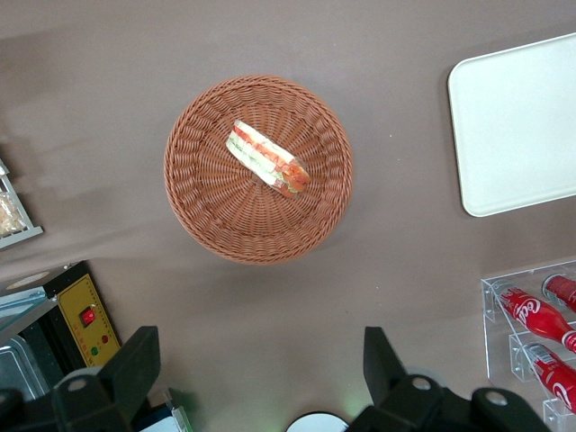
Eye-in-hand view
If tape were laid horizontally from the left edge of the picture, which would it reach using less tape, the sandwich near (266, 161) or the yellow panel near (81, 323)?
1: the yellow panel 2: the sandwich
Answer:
1
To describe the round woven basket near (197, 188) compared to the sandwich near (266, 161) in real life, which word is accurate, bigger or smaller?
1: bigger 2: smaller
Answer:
1
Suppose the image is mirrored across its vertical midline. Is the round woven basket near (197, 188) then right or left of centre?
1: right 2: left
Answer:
1
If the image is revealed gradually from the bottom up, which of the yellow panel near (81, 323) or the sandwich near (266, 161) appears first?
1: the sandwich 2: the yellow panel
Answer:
2
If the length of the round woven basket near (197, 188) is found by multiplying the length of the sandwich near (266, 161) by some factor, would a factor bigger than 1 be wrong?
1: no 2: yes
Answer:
1
